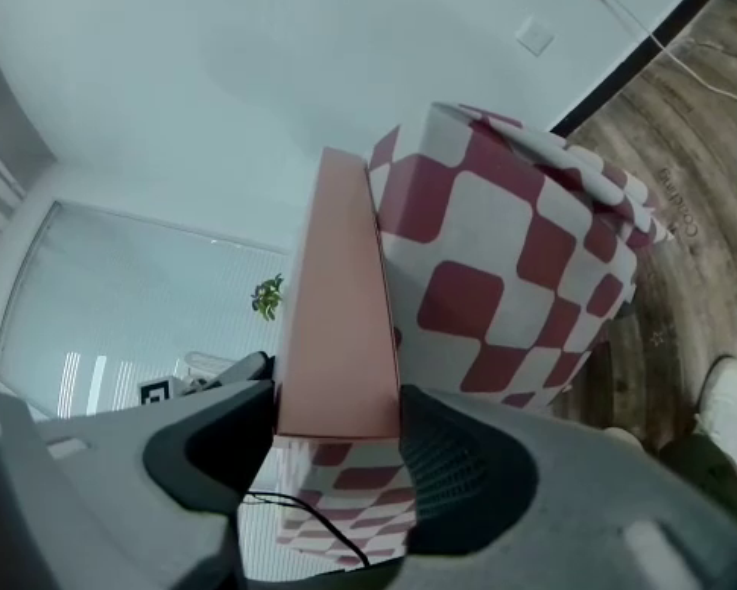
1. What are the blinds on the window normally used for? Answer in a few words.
Blocking light and giving privacy
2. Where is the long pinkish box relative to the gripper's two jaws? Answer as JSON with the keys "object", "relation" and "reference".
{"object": "long pinkish box", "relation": "between", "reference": "the gripper's two jaws"}
3. Let me check the distance from the spot at (341, 300) to the spot at (549, 237). Give it in cm.
21.2 centimeters
4. I'd like the distance from the camera to the spot at (549, 237). Give it in cm.
19.2 centimeters
5. The spot at (341, 300) closer than 20 centimeters to the lens? Write 1 for yes and 0 for no.
1
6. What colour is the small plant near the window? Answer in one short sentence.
The plant is green.
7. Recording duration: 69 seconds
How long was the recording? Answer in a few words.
69 seconds
